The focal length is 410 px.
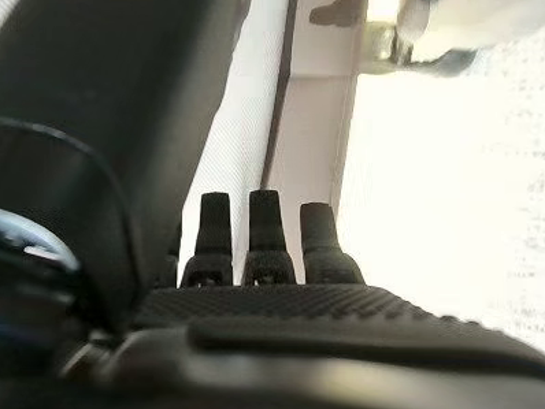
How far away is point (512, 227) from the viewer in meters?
0.62

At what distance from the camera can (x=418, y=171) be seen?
2.093 feet

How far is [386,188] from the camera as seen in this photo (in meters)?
0.66

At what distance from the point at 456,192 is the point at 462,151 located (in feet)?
0.19

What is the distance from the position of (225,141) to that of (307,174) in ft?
0.43

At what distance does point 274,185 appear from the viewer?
1.481 feet

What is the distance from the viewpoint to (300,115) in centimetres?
43.8

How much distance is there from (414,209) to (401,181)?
4.6 centimetres

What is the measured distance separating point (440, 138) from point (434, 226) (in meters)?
0.13

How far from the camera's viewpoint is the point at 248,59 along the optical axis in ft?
1.15

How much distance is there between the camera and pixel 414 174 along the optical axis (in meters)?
0.64

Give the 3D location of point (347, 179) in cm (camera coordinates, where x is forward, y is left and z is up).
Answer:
(66.7, -11.4, 4.0)

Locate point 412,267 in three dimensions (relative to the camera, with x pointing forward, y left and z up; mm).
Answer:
(670, -206, -93)

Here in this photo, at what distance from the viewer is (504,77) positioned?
585 millimetres

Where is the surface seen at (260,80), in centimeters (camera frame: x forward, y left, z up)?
(37.0, 1.1, 11.3)

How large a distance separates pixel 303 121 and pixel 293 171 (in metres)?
0.06

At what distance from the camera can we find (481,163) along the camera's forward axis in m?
0.61
